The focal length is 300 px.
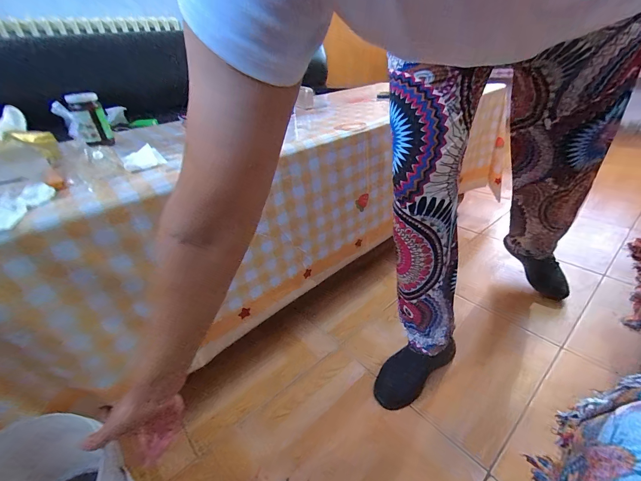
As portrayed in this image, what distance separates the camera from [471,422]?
629 millimetres

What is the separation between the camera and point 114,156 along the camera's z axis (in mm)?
541

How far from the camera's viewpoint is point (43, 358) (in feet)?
1.53

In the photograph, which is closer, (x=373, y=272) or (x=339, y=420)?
(x=339, y=420)

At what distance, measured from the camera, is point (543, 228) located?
76.8cm

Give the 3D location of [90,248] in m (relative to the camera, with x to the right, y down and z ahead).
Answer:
(-0.336, 0.012, 0.443)

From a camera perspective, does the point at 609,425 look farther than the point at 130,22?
No

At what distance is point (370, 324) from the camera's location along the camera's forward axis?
86.1 centimetres

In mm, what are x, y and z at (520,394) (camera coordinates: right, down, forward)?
(439, 337, 667)

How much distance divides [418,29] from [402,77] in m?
0.29

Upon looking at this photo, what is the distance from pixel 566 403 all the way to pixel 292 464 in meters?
0.57

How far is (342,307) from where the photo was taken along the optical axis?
36.42 inches

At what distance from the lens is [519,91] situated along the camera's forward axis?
1.793 feet

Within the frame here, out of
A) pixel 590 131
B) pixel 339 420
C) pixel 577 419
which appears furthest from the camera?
pixel 339 420

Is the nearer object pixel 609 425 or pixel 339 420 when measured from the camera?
pixel 609 425

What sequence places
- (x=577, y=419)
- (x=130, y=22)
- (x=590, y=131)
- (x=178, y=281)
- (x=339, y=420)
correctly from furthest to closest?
(x=130, y=22)
(x=339, y=420)
(x=590, y=131)
(x=577, y=419)
(x=178, y=281)

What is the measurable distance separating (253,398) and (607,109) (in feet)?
2.93

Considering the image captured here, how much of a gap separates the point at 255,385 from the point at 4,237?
552mm

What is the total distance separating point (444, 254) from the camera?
1.916 feet

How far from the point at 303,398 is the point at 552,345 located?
63.2 centimetres

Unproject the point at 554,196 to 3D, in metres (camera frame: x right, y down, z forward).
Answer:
(0.522, -0.098, 0.678)

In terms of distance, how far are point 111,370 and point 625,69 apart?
3.195ft

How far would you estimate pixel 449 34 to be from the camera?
0.23 meters
